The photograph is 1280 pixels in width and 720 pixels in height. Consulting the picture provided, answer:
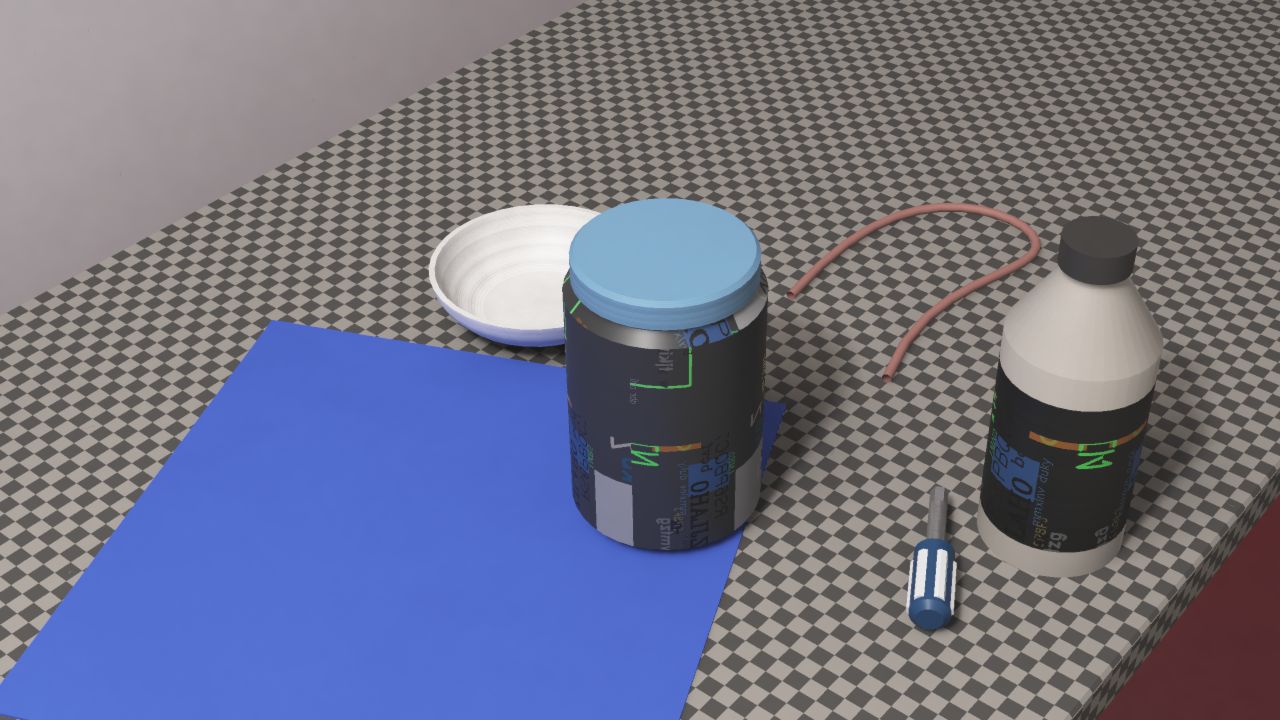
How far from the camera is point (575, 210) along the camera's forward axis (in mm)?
956

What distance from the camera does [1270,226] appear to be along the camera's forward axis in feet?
3.248

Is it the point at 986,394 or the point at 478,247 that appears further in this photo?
the point at 478,247

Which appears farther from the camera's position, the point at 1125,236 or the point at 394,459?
the point at 394,459

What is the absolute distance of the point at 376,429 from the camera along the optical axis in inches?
33.78

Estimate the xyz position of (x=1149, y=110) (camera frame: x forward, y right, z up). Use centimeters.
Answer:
(109.4, 31.5, 15.4)

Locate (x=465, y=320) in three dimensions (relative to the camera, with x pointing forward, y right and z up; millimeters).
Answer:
(883, -87, 20)

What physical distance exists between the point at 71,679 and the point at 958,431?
41.9 centimetres

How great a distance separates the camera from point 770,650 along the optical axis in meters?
0.742

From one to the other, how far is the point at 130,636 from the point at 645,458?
23.2 centimetres

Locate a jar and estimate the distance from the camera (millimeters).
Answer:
[665,372], 719 millimeters

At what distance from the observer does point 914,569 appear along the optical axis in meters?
0.760

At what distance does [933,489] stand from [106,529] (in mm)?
377

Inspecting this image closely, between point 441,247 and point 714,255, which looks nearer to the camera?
point 714,255

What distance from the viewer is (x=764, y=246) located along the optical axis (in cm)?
98.1

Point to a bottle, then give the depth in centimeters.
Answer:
[1070, 408], 71.7 centimeters

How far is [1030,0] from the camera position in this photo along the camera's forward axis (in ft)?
3.986

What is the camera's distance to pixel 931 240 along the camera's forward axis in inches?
38.72

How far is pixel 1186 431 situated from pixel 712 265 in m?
0.275
